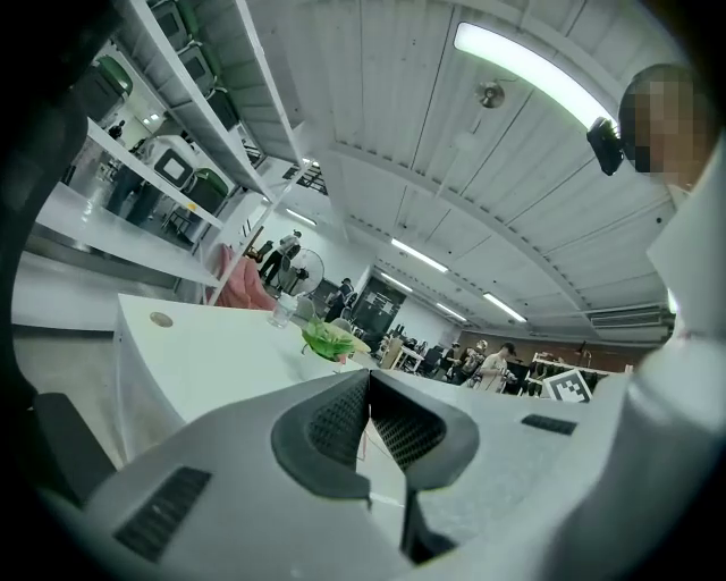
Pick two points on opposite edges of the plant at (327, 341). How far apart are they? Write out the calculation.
True size ≈ 15.5 cm
Edge pixels: (303, 329), (350, 352)
Size in the image = √((350 - 303)² + (352 - 329)²) = 52 px
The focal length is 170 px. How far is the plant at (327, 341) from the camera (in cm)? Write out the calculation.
Distance from the camera = focal length · true size / size in the image = 170 · 15.5 / 52 = 50.7 cm
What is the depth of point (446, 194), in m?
1.859
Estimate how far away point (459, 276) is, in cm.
377.8
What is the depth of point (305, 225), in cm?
493.5
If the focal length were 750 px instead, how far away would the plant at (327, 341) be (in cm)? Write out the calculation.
Distance from the camera = focal length · true size / size in the image = 750 · 15.5 / 52 = 223.6 cm
